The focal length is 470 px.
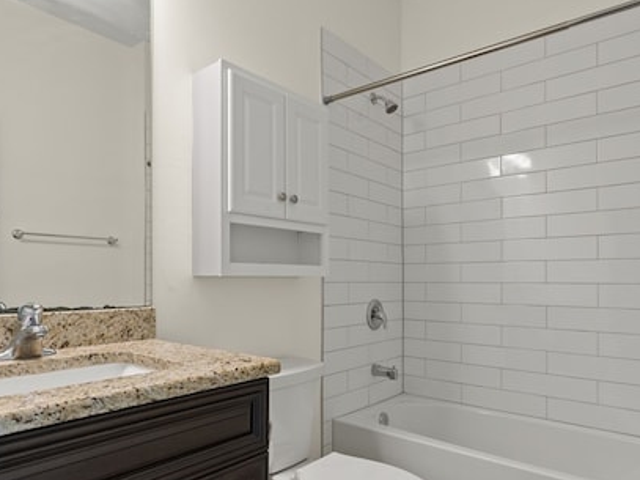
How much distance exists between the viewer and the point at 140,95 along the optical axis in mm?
1464

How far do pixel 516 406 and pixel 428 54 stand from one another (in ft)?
6.42

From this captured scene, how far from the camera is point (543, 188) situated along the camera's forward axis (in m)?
2.40

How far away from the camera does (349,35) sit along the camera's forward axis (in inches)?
97.3

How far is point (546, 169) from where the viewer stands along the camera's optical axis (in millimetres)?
2401

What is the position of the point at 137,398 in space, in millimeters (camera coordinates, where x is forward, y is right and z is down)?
(722, -300, 261)

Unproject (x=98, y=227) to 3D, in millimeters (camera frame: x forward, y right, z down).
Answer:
(1311, -650, -37)

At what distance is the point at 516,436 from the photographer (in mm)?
2322

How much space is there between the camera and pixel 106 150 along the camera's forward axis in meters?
1.36

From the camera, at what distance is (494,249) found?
2.50 m

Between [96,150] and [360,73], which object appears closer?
[96,150]

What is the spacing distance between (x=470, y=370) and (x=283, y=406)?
1330 mm

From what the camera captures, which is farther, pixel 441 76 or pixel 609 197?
pixel 441 76

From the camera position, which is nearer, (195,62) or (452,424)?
(195,62)

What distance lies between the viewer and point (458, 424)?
2469mm

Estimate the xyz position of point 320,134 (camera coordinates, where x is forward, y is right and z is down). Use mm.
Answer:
(1880, -9, -407)

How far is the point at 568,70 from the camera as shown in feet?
7.84

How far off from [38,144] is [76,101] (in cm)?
18

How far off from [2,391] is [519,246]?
226cm

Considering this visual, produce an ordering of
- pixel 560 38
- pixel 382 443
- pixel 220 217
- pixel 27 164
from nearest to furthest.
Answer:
pixel 27 164
pixel 220 217
pixel 382 443
pixel 560 38

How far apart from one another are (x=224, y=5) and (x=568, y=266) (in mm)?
1880

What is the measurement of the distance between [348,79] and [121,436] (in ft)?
6.87

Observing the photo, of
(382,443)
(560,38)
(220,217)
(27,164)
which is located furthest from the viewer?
(560,38)
